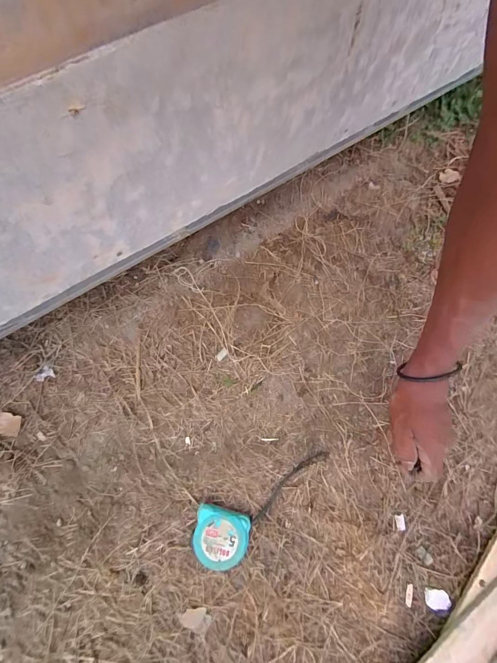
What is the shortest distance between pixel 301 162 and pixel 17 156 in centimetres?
36.1

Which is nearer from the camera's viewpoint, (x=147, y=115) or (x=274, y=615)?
(x=147, y=115)

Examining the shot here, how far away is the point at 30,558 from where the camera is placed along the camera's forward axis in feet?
1.376

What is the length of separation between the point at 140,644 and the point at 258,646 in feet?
0.456

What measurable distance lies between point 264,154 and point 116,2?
19.7 centimetres

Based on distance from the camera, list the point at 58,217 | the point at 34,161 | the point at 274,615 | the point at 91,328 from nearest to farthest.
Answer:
the point at 34,161
the point at 58,217
the point at 274,615
the point at 91,328

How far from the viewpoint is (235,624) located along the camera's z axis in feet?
1.322

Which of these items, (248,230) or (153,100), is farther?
(248,230)

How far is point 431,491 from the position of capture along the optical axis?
442mm

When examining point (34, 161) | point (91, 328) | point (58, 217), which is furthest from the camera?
point (91, 328)

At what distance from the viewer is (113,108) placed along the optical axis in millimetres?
267

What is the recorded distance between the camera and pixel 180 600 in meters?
0.410

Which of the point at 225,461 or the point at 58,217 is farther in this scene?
the point at 225,461

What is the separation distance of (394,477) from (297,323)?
24.6 cm

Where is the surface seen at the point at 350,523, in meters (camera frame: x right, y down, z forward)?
(0.132, 0.247, 0.432)

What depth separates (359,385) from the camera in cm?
47.6

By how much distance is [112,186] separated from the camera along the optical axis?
1.086 ft

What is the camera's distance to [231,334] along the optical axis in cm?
49.3

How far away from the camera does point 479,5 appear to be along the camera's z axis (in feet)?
1.377

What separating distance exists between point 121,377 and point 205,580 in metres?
0.284

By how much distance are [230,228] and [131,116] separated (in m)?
0.266

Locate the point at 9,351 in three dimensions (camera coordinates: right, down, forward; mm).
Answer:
(-350, 29, 493)

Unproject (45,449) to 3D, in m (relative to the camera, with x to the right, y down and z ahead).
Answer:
(-0.280, 0.163, 0.463)
